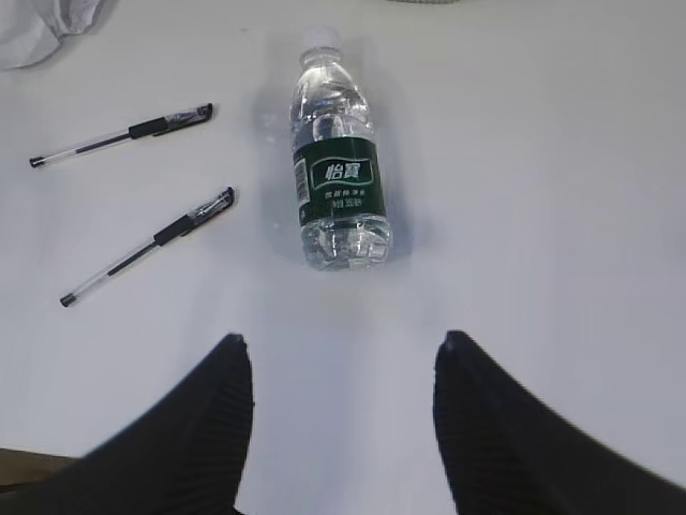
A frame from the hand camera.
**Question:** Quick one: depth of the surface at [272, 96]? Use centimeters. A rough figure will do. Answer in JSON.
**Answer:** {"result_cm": 42}

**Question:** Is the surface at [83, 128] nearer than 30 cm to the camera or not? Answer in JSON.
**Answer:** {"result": false}

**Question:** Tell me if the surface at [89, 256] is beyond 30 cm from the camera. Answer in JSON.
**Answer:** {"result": true}

